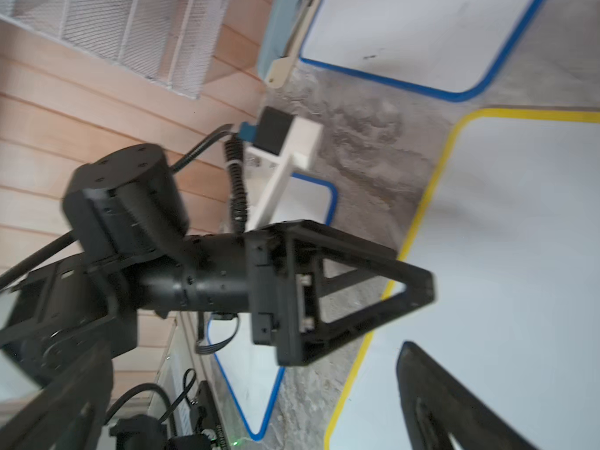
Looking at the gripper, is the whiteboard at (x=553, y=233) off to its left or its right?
Right.
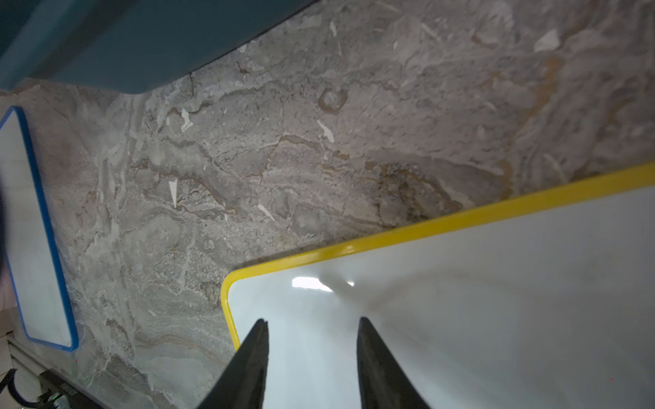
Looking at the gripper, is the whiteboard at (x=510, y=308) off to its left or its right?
Right.
